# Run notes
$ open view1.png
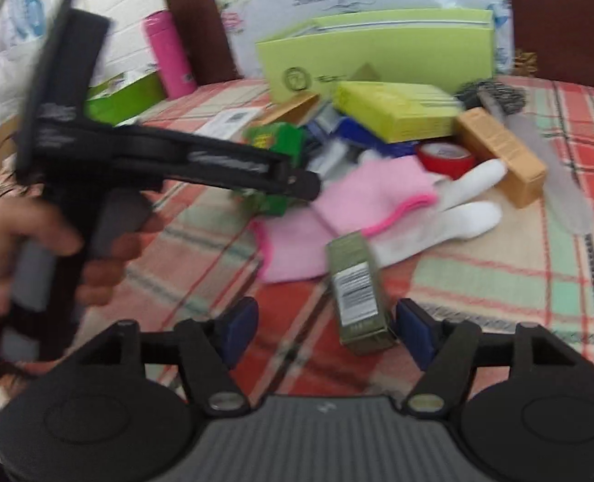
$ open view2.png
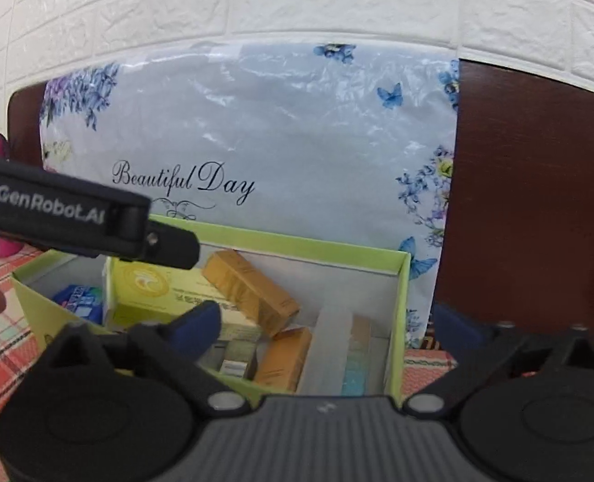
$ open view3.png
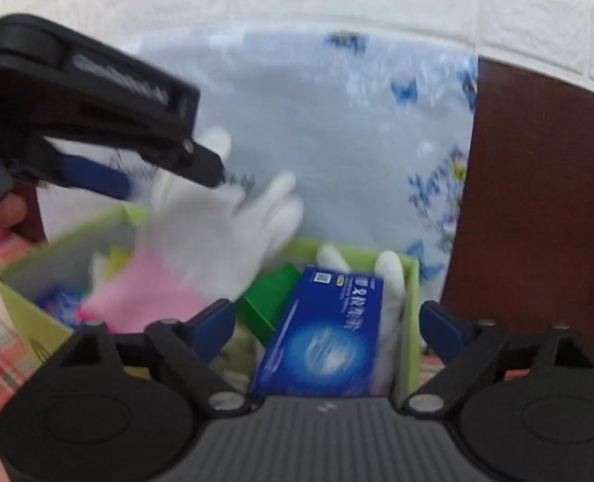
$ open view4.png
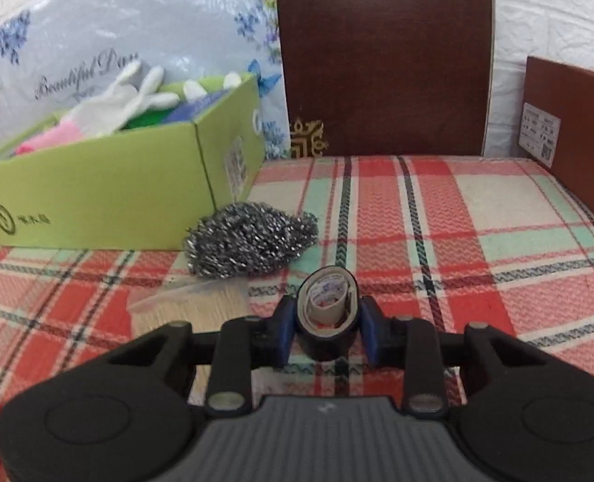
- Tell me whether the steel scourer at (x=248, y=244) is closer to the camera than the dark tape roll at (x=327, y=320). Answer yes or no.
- No.
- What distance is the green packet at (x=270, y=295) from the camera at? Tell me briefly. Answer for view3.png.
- Roughly 22.5 cm.
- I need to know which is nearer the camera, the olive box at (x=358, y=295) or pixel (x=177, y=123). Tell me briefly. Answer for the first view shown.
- Should be the olive box at (x=358, y=295).
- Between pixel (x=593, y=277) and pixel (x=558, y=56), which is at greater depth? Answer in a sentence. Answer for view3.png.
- That would be pixel (x=593, y=277).
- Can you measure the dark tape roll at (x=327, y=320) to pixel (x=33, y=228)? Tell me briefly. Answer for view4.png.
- ~26.7 cm
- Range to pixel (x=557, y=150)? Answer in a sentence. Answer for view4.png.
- That's 24.2 cm.
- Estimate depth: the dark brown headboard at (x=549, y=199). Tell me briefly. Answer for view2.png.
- Roughly 20.9 cm.
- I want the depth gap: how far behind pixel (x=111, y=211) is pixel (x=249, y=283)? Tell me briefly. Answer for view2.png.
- Roughly 16.5 cm.
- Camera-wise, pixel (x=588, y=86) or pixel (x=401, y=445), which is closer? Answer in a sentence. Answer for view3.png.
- I'd say pixel (x=401, y=445).
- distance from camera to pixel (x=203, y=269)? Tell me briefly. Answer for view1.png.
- Somewhere near 22.7 cm.
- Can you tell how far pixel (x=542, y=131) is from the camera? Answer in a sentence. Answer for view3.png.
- I'd estimate 18.4 cm.
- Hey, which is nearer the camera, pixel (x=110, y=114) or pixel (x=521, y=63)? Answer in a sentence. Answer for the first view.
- Pixel (x=521, y=63) is closer.
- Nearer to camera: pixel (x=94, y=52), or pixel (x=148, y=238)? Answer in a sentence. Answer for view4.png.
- It looks like pixel (x=148, y=238) is nearer.
